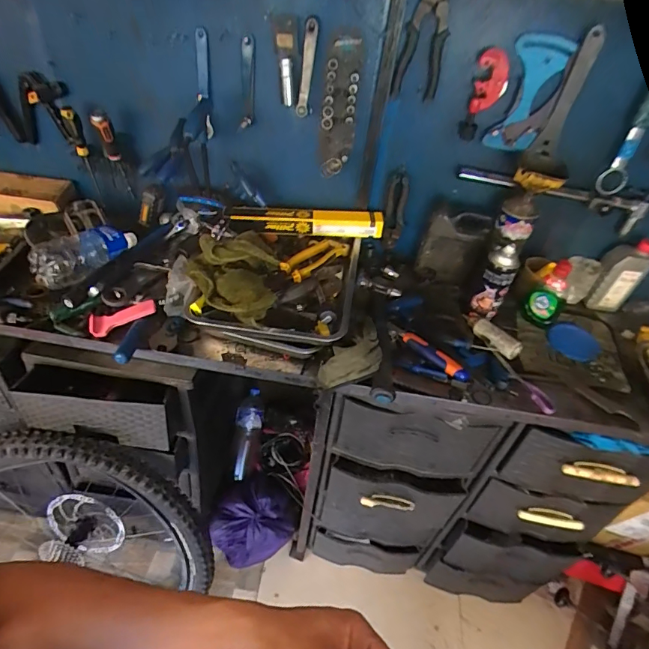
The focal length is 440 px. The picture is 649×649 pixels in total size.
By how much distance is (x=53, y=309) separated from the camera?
31.96 inches

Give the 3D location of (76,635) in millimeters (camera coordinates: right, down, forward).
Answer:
(-197, 246, 347)

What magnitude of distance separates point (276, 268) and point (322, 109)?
0.31 m

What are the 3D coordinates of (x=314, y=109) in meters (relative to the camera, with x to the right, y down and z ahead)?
(-0.020, -0.421, 0.855)

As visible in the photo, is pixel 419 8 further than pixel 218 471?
No

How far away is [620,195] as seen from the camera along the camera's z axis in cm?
88.4

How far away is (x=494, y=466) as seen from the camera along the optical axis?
0.93 m

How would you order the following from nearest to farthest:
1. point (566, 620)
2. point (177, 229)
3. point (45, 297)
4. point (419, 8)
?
point (419, 8), point (45, 297), point (177, 229), point (566, 620)

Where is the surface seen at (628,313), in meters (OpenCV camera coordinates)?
(0.705, -0.025, 1.016)

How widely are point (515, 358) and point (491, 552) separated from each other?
0.53m

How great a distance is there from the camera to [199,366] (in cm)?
80.0

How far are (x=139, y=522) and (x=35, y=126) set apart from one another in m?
1.02

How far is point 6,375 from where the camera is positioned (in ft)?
3.00

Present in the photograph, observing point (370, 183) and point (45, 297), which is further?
point (370, 183)

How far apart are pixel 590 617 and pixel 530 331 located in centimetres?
95.6

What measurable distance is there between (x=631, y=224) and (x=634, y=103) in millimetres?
258

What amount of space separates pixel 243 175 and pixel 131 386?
504mm

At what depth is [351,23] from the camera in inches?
29.82

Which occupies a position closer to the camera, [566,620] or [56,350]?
[56,350]

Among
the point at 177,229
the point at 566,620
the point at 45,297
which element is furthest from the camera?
the point at 566,620

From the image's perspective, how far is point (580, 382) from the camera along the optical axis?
2.760 feet

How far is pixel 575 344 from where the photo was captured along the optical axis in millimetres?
928

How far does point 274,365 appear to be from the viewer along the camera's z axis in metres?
0.81
